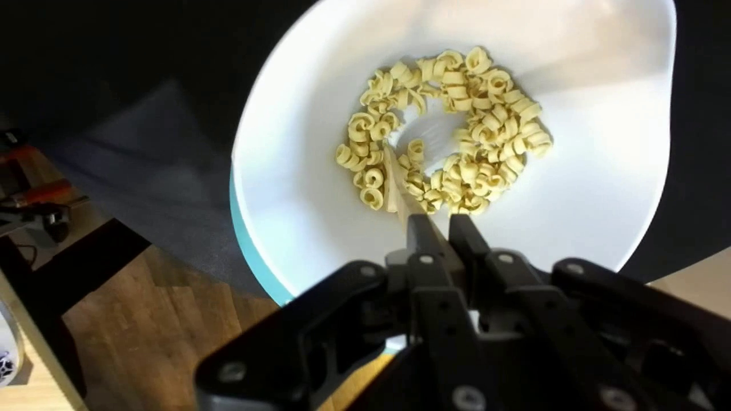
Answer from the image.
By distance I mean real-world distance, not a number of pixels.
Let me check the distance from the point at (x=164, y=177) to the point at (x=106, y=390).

218 centimetres

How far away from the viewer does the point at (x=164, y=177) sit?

52 centimetres

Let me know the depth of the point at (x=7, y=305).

66 centimetres

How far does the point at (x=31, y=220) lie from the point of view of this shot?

57 centimetres

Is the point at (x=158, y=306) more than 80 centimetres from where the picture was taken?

yes

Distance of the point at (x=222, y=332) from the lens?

183 centimetres

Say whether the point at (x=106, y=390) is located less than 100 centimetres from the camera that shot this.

no

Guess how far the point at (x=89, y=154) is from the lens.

53 centimetres

